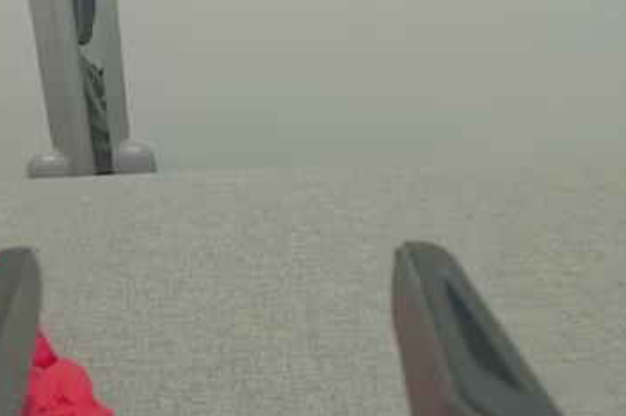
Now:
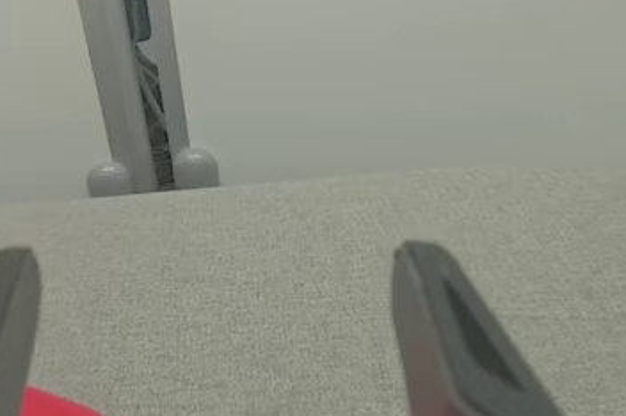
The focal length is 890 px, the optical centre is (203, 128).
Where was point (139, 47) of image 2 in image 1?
[81, 46]
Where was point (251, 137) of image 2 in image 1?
[188, 128]
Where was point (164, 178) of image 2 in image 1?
[102, 168]
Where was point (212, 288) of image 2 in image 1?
[158, 260]
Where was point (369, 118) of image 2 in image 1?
[301, 120]
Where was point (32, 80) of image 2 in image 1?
out of view
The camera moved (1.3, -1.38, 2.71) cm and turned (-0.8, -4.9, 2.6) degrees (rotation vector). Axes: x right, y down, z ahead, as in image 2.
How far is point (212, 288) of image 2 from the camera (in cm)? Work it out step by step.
Same point in image 1: (158, 260)
Lens distortion: small
Without the rotation = (158, 260) rotated by (0.8, 4.9, -2.6) degrees = (240, 247)
Parallax in y = 247 - 288 = -41 px
Pixels from centre = 247 - 128 = 119 px
Depth = (focal length · move down - pixels from centre · move ahead) / parallax = (890 · (-1.38) - 119 · 2.71) / (-41) = (-1228.2 - 322.49) / (-41) = -1550.69 / (-41) = 37.8 cm
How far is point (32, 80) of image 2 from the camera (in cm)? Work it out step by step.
Same point in image 1: out of view, so can't triangulate
Estimated depth ≈ 73.8 cm
